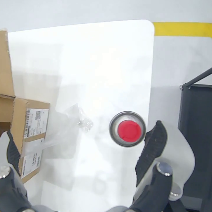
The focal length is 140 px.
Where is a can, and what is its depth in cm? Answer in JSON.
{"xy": [127, 131], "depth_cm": 20.7}
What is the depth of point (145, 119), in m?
0.384
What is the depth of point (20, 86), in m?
0.473
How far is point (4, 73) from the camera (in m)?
0.262
